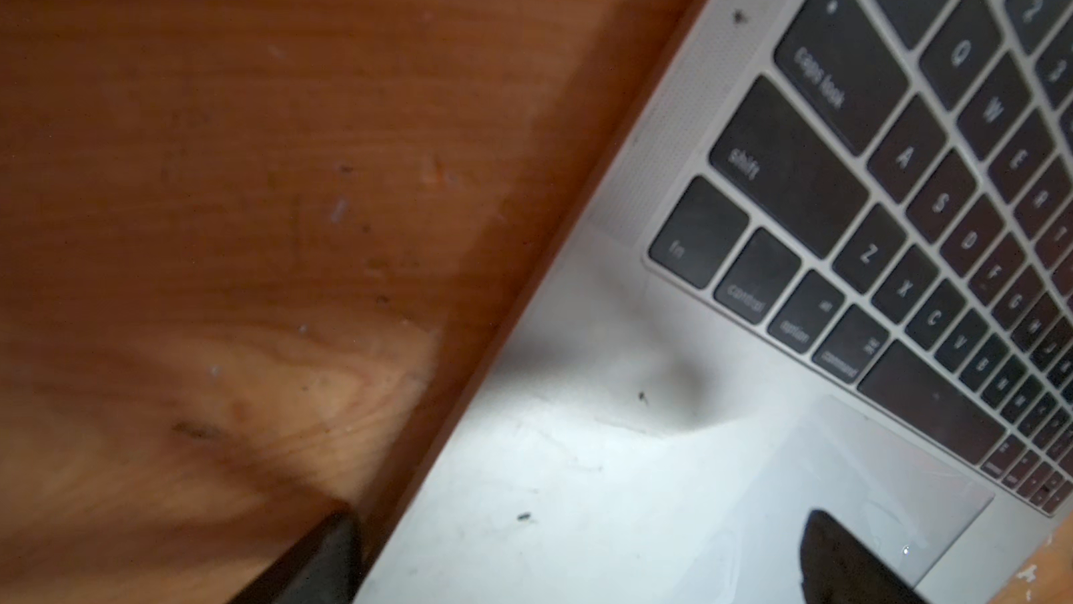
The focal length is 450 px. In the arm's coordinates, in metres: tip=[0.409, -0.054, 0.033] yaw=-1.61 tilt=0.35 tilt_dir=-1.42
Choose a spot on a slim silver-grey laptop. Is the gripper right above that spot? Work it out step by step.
Slim silver-grey laptop: at (867, 304)
Spot straight below the gripper: (563, 507)
Gap right in the image ≈ 0.078 m
Gap up in the image ≈ 0.036 m
Image right, in the arm's axes = (cos(yaw), sin(yaw)) = (cos(-1.61), sin(-1.61)) = (-0.039, -0.999)
Image up, in the arm's axes = (-sin(yaw), cos(yaw)) = (0.999, -0.039)
Move = gap right × image right + gap up × image up = 0.078 × (-0.039, -0.999) + 0.036 × (0.999, -0.039) = (0.033, -0.079) m
New position = tip + move = (0.409, -0.054) + (0.033, -0.079) = (0.442, -0.133) m
Length of the move = √(0.033² + (-0.079)²) = 0.086 m
Lined up (within 0.02 m)? 0.086 ≥ 0.02, so no
